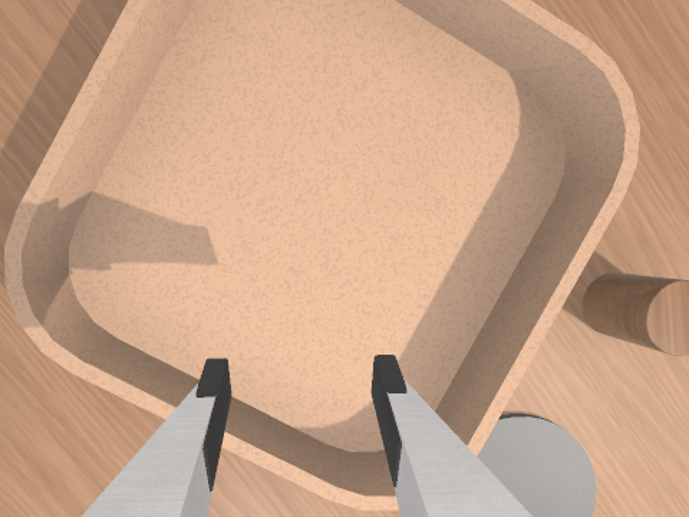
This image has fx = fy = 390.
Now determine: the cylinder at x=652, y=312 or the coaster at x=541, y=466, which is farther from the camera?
coaster
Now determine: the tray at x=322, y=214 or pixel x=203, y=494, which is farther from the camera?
tray at x=322, y=214
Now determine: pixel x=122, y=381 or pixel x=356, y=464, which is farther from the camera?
pixel x=356, y=464
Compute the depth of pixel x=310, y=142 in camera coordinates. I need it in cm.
21.2
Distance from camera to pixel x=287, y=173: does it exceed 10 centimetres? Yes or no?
yes
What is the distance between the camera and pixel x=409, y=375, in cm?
23.0
